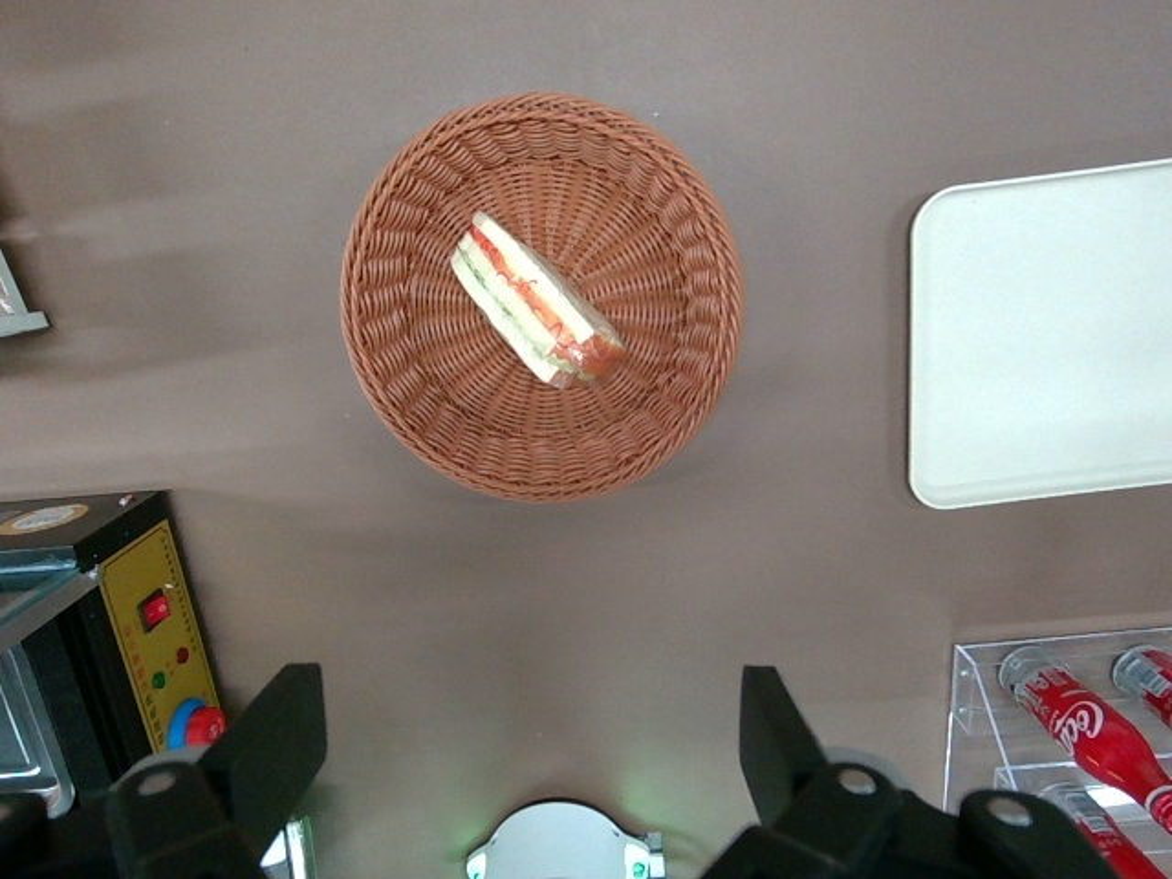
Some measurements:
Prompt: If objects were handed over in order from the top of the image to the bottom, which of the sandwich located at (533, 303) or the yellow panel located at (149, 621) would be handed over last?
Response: The yellow panel

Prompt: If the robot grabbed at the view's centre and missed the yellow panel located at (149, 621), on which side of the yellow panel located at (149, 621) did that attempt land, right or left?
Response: Right

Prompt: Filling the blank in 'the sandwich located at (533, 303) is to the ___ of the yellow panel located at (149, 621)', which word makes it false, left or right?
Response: Left

